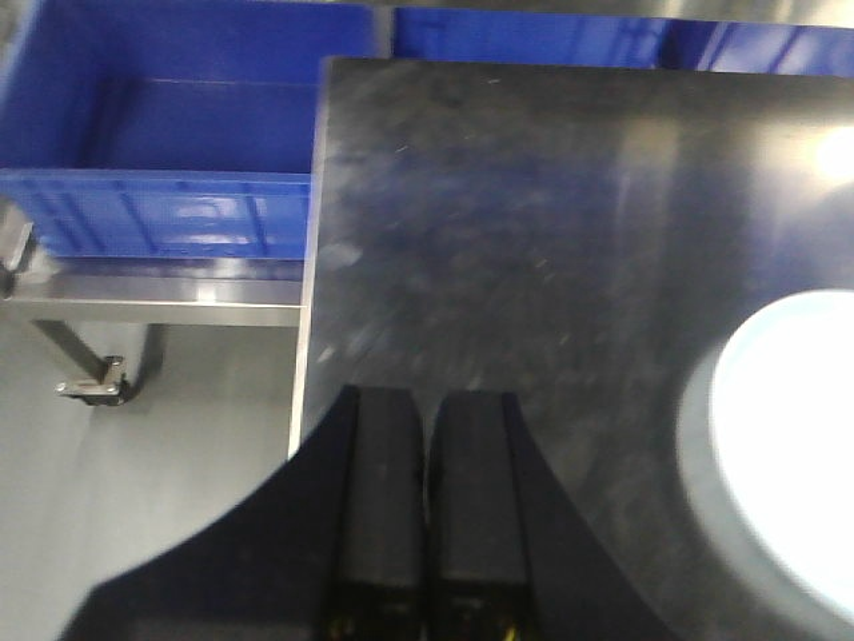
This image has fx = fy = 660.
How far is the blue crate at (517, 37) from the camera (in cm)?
94.4
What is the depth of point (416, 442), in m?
0.101
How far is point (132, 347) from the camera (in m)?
1.265
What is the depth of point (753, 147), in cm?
45.2
